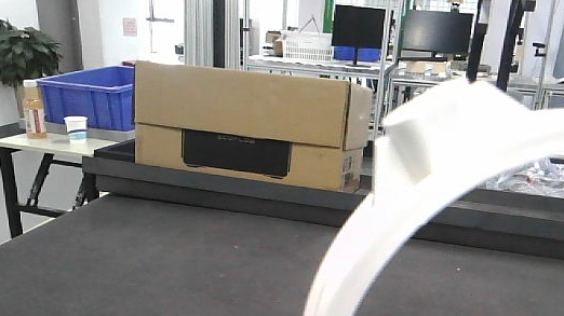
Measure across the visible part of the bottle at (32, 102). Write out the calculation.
Physical size ≈ 18.4 cm
Edge pixels: (30, 80), (37, 137)
Size in the image = √((37 - 30)² + (137 - 80)²) = 57 px
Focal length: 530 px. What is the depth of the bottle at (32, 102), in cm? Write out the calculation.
Depth = focal length · physical size / size in the image = 530 · 18.4 / 57 = 171.1 cm
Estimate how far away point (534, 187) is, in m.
1.65
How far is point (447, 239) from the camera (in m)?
1.04
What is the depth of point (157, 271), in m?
0.87
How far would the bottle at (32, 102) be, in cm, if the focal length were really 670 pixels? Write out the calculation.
Depth = focal length · physical size / size in the image = 670 · 18.4 / 57 = 216.3 cm
